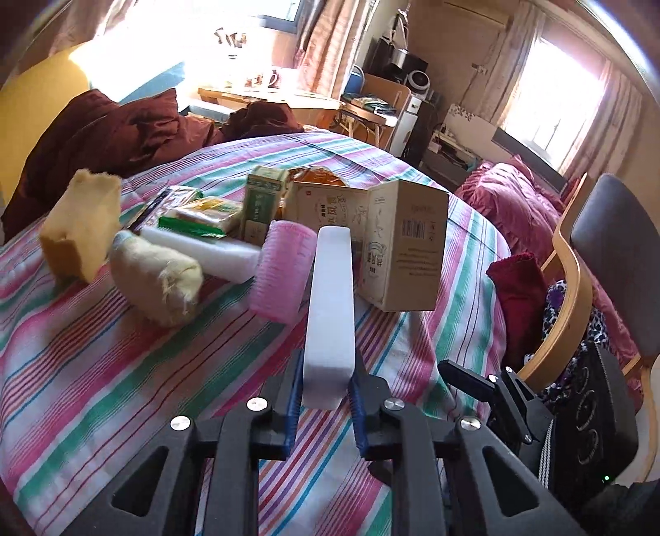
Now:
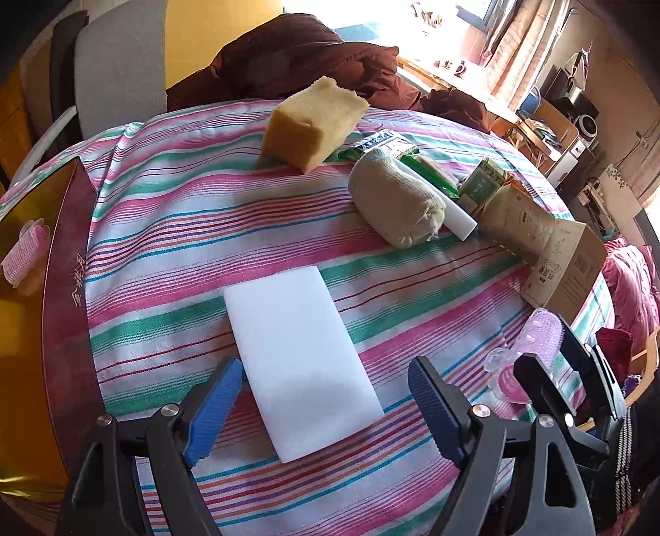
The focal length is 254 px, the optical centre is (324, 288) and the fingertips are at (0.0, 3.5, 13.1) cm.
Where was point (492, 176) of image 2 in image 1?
[265, 186]
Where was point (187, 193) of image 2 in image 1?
[13, 348]
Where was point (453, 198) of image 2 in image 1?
[220, 238]
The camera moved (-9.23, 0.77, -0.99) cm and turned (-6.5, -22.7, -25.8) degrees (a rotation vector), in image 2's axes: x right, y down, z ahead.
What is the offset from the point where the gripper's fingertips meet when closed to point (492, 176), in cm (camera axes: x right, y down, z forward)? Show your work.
Match in image 1: (265, 186)
Lens distortion: too large to triangulate
Depth ≈ 19.1 cm
Right of the camera ≈ 16.4 cm
Down from the camera ≈ -11.0 cm
From the fingertips = (right, down, depth) - fingertips = (16.4, -11.0, 19.1) - (0.0, 3.5, 13.1) = (16.4, -14.5, 6.0) cm
If I closed now, would that point be between the fingertips? no
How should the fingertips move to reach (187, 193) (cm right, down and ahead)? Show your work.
Match in image 1: (13, 348)
Lens distortion: too large to triangulate
Depth ≈ 18.4 cm
Right of the camera ≈ -11.8 cm
Down from the camera ≈ -8.2 cm
From the fingertips = (right, down, depth) - fingertips = (-11.8, -8.2, 18.4) - (0.0, 3.5, 13.1) = (-11.8, -11.7, 5.3) cm
If I closed now, would that point be between the fingertips? no
